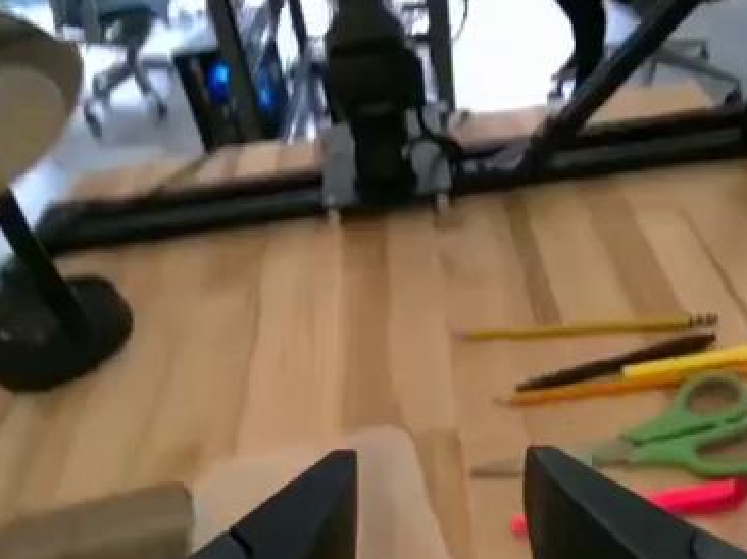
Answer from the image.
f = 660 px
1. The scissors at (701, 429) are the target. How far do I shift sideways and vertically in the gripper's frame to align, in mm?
184 to the right, 120 down
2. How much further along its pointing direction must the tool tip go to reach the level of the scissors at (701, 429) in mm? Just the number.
272
